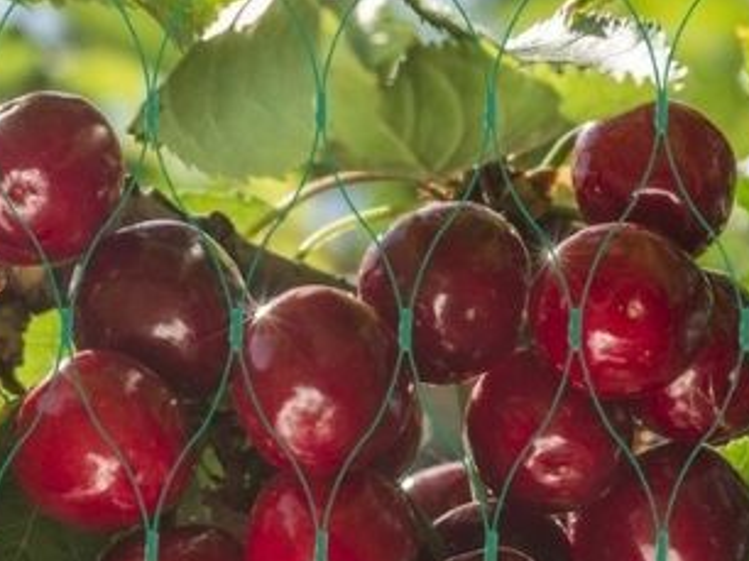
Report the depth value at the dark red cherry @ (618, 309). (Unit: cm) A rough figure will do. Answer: In camera coordinates, the dark red cherry @ (618, 309) has a depth of 55 cm.
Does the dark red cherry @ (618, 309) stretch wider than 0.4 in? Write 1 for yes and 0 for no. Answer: 1
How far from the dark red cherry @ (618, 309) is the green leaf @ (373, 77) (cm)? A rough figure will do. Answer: The green leaf @ (373, 77) and the dark red cherry @ (618, 309) are 4 cm apart.
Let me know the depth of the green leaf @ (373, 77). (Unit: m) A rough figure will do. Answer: In camera coordinates, the green leaf @ (373, 77) has a depth of 0.54 m.
